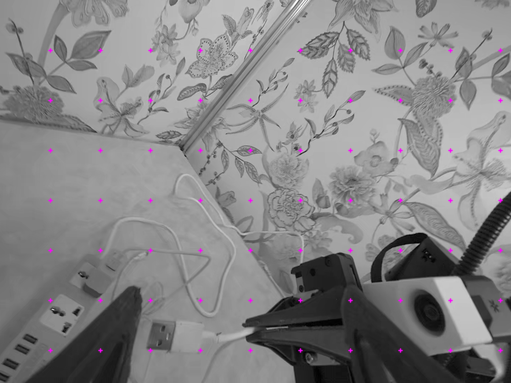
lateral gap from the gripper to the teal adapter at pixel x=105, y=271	left 17.2 centimeters
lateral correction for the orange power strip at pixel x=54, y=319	left 21.3 centimeters
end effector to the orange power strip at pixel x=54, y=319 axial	10.4 centimeters
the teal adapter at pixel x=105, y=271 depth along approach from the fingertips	14.7 centimeters
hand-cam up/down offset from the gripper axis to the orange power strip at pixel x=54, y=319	down 17.7 centimeters
